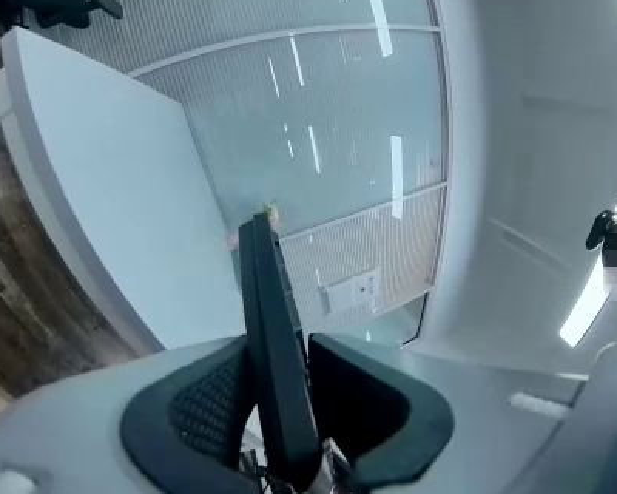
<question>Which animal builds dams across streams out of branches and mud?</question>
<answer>The beaver</answer>
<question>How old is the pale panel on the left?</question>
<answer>I can't tell its age from the photo.</answer>
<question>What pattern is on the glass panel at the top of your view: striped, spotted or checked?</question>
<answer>Striped</answer>
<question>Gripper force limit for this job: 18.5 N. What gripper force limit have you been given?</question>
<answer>The gripper force limit is 18.5 N.</answer>
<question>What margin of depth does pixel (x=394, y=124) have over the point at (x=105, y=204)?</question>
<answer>113 centimetres.</answer>
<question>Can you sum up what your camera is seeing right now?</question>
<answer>I see a tilted, wide-angle view of an office-like room with glass panels, a pale partition or tabletop, and a dark gripper in the foreground.</answer>
